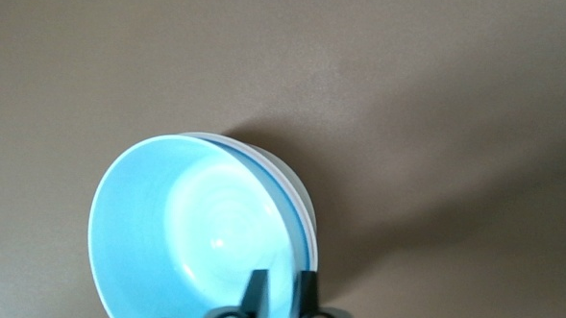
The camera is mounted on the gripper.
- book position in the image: not found
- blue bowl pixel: (191, 232)
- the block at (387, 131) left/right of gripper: not found
